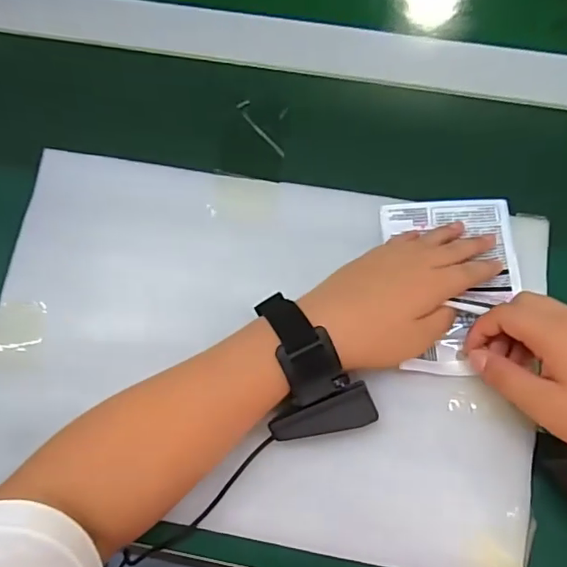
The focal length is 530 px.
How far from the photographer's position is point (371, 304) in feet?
1.106

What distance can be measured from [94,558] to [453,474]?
0.766 feet

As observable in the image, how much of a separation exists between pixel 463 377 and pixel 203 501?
0.199 meters

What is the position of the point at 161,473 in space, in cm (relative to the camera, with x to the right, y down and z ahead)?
(-7.8, 12.6, 33.2)

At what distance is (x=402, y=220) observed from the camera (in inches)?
16.68

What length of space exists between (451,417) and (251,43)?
1.213 ft

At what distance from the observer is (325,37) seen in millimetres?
530

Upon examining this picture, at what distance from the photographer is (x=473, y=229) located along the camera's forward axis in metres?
0.416

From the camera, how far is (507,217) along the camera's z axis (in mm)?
418

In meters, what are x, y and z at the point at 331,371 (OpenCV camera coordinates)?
(0.033, 0.061, 0.343)

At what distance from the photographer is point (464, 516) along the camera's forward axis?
0.337 meters

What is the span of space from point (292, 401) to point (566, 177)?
0.464 meters

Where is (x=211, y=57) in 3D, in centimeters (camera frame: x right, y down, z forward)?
(-5.9, -18.5, 48.8)

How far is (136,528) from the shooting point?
0.328 meters

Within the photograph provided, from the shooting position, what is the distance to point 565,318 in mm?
331

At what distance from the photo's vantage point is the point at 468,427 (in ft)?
1.157
